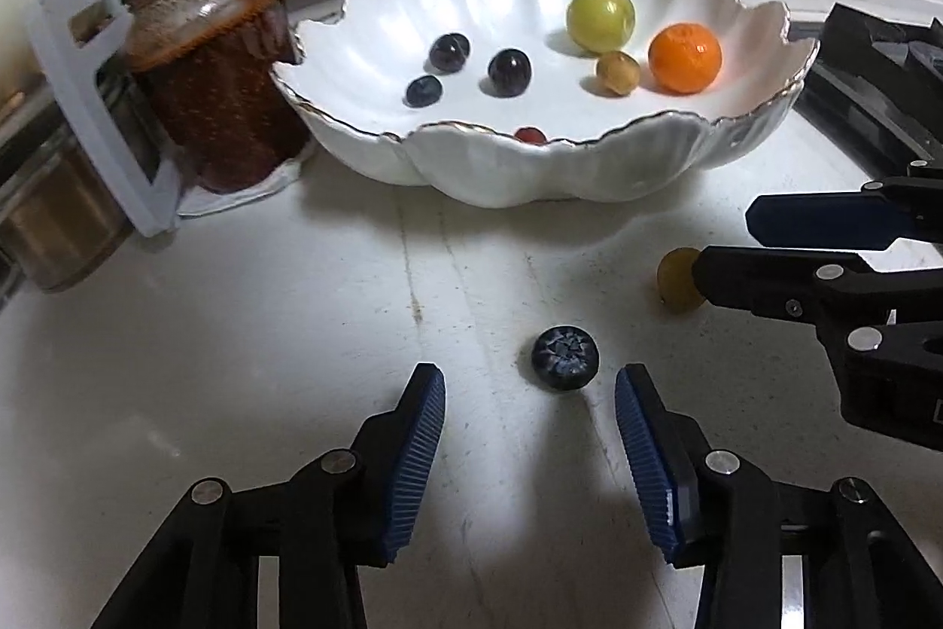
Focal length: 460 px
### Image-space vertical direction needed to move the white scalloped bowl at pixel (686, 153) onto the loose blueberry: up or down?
down

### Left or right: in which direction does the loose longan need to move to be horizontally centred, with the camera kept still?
left

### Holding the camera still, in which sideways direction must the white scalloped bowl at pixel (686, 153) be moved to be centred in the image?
left

